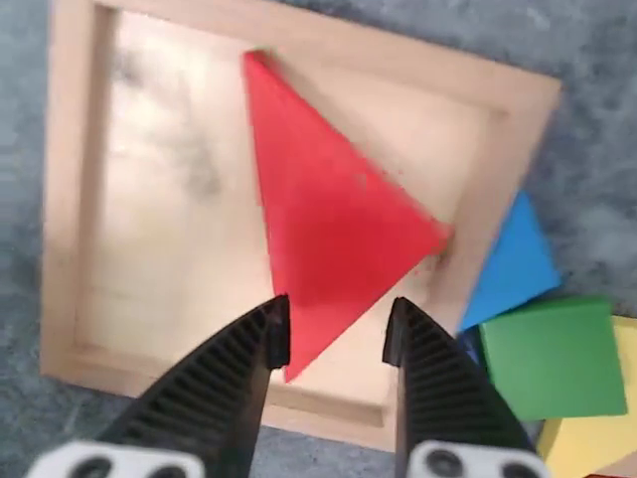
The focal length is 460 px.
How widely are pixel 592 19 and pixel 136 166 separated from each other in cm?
12.5

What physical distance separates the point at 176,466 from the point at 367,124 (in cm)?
8.6

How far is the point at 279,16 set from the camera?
10.7cm

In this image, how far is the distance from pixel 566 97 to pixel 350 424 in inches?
4.48

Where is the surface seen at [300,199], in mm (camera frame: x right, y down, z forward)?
(-5, -10, 121)

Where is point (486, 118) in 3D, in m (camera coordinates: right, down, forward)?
(0.042, -0.030, 0.114)

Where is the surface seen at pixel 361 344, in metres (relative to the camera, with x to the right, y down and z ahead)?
(0.014, 0.034, 0.146)

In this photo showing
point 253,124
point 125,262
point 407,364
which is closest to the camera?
point 407,364

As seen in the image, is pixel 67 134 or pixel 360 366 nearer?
pixel 67 134

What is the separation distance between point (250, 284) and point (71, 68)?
75mm

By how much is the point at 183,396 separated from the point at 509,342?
95 mm

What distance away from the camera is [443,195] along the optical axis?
121 mm

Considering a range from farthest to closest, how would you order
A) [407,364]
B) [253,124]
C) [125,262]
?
1. [125,262]
2. [253,124]
3. [407,364]

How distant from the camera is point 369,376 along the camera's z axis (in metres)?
0.150

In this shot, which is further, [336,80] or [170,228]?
[170,228]

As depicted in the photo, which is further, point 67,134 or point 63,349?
point 63,349

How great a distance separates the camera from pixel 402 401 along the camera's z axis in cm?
9.0

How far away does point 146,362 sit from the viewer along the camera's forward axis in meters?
0.148

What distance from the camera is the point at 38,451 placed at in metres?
0.172

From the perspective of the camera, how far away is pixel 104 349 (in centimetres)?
15.0

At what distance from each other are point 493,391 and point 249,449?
50 mm

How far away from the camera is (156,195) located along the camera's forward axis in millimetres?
132

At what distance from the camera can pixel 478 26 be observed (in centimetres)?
11.4
